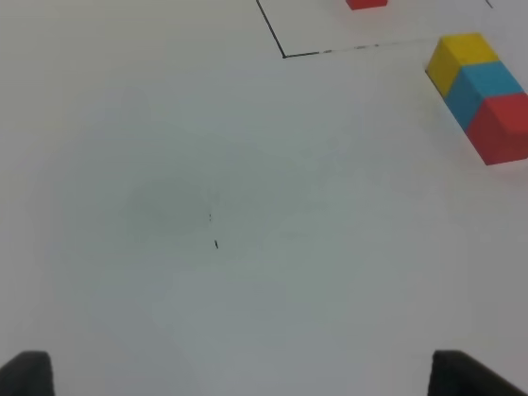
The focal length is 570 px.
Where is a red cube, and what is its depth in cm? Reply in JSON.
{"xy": [497, 131], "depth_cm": 45.1}
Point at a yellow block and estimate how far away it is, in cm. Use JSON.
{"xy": [457, 51], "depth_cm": 48.9}
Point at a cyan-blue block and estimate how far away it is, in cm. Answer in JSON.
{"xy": [483, 80], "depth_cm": 46.8}
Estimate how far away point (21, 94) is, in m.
0.482
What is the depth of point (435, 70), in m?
0.514
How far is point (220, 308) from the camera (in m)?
0.380
